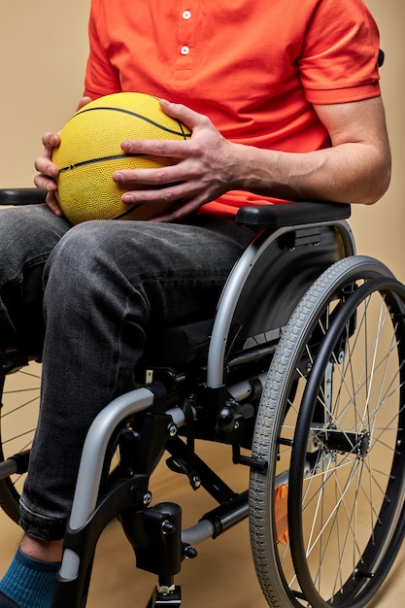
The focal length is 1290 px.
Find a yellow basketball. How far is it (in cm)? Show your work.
Location: (108, 156)
Edges: (69, 220), (148, 95)
Apparent span = √((148 - 69)² + (220 - 95)²) = 148 px
Actual span ≈ 23.5 cm
Depth = focal length · actual span / apparent span = 1290 · 23.5 / 148 = 204.8 cm
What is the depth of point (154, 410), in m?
1.867
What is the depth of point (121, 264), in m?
1.871
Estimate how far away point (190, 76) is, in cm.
225.9
